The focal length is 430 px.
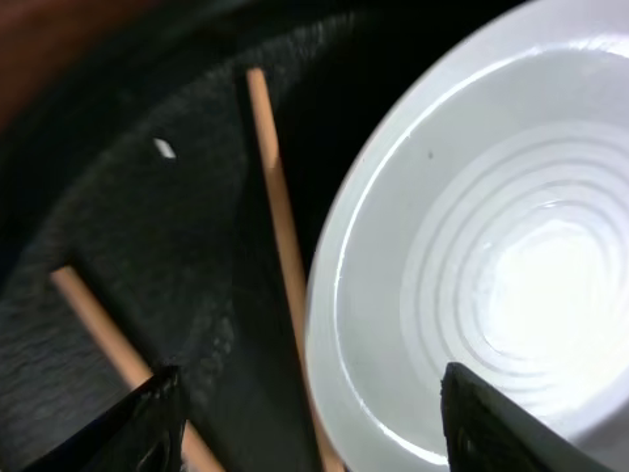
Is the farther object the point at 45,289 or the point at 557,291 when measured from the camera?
the point at 557,291

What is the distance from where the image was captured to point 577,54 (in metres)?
0.132

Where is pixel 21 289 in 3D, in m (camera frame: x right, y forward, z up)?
(-0.083, 0.120, -0.015)

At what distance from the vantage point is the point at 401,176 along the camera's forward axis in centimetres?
13.3

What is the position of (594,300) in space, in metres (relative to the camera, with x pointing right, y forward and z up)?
(0.107, 0.161, -0.025)

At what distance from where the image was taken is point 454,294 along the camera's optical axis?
148 millimetres

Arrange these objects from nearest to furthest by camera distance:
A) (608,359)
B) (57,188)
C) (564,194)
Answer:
(57,188), (564,194), (608,359)

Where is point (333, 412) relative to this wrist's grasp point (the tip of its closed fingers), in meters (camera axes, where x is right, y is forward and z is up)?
(0.007, 0.046, -0.025)

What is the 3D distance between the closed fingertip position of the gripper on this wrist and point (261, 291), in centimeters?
4.6

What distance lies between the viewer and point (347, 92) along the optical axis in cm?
12.4

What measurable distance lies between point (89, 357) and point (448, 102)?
0.135 meters

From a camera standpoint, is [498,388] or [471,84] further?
[498,388]

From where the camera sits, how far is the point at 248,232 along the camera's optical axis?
129 mm

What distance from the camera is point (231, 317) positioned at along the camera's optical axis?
0.136 m

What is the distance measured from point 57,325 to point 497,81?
152 mm

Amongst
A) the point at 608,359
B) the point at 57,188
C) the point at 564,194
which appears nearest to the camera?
the point at 57,188

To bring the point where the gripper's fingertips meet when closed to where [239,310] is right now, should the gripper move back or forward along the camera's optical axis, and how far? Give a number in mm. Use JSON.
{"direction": "forward", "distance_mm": 40}

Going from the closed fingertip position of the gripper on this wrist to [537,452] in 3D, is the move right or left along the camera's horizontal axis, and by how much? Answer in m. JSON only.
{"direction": "right", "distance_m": 0.031}

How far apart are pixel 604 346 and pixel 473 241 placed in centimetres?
8.0

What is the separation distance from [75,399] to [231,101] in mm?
104

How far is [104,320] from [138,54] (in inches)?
3.00

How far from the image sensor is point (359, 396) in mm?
150

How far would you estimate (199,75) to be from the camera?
0.377 feet

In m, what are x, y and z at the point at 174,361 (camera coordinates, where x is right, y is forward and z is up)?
(-0.045, 0.136, -0.040)

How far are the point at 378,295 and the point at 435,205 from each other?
3.5cm

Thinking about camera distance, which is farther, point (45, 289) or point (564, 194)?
point (564, 194)

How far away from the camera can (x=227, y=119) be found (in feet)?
0.391
